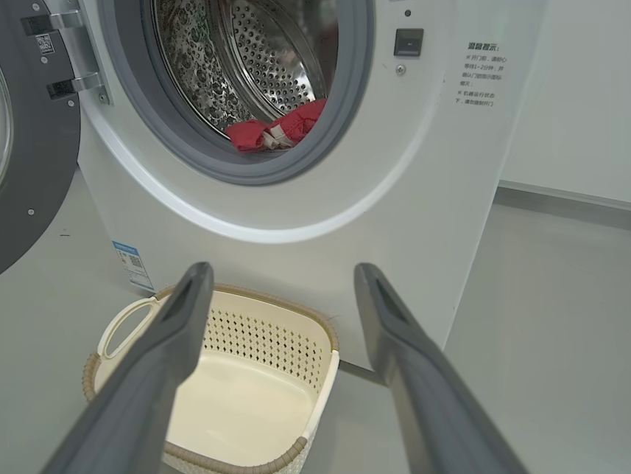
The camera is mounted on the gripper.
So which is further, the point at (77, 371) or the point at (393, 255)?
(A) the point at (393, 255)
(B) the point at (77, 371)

B

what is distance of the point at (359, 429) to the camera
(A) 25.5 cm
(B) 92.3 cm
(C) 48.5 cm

C

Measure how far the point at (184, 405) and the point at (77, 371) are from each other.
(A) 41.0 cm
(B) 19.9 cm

B

